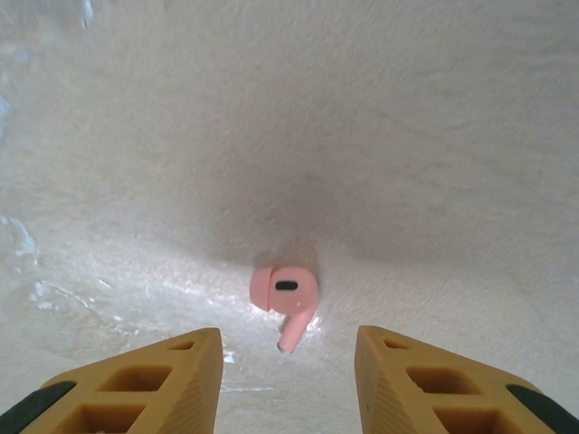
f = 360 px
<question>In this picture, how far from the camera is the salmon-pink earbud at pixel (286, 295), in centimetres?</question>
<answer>11.0 centimetres.</answer>
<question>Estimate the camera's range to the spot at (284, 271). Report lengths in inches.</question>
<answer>4.5 inches.</answer>
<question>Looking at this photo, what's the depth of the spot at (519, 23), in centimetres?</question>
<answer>9.5 centimetres.</answer>
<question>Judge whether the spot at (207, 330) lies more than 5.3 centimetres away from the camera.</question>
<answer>Yep.</answer>
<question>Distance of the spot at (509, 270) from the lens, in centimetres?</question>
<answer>11.5 centimetres.</answer>
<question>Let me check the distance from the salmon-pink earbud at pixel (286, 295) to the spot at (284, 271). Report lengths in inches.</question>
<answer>0.3 inches.</answer>
